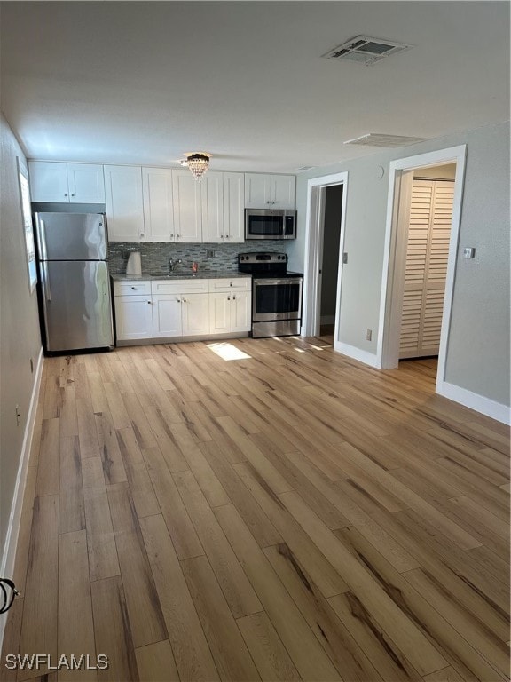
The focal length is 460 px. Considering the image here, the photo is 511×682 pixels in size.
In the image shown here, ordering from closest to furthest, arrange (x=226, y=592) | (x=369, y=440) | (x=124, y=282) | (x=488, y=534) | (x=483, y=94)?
(x=226, y=592), (x=488, y=534), (x=483, y=94), (x=369, y=440), (x=124, y=282)

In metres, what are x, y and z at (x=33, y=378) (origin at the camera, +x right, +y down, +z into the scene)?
(-1.88, 0.32, 3.87)

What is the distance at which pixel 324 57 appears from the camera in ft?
7.13

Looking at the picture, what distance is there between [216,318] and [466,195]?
3486 millimetres

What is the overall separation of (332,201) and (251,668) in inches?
250

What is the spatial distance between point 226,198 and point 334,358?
8.74ft

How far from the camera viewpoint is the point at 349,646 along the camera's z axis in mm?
1646

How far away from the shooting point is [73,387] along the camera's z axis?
430 cm

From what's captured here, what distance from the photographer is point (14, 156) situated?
12.3 feet

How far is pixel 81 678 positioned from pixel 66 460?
5.28ft

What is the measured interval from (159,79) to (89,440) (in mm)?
2343

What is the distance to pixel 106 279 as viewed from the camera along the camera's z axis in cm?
538

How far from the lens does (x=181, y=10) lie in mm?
1729

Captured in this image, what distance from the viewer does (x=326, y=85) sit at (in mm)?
2580

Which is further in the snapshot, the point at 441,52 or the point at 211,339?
the point at 211,339

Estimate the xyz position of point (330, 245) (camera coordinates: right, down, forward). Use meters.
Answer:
(1.15, -1.46, 7.01)

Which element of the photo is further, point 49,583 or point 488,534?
point 488,534

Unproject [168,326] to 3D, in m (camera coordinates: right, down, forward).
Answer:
(-1.15, -0.19, 6.00)

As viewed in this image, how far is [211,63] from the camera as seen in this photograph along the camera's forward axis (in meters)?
2.27

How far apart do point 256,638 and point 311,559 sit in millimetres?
482

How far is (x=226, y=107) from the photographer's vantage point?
3.03 m

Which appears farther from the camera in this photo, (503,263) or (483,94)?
(503,263)

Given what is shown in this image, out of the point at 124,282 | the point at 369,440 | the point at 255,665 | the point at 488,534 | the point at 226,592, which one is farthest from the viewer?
the point at 124,282
